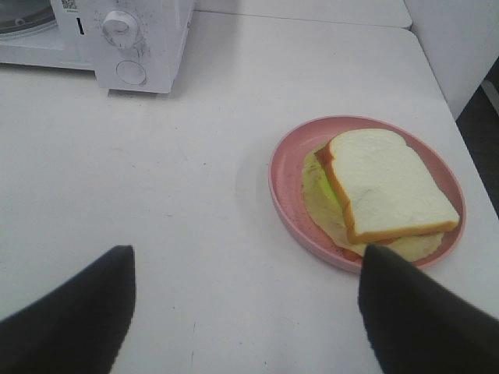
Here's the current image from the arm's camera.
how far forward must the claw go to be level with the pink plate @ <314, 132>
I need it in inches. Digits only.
14.2
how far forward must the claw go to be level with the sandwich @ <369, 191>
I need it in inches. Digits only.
9.9
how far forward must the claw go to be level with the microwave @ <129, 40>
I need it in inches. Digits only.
14.2
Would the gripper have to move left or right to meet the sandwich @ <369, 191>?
right
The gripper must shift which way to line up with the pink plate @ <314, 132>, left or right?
right
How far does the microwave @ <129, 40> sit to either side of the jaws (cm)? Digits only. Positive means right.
-12.6
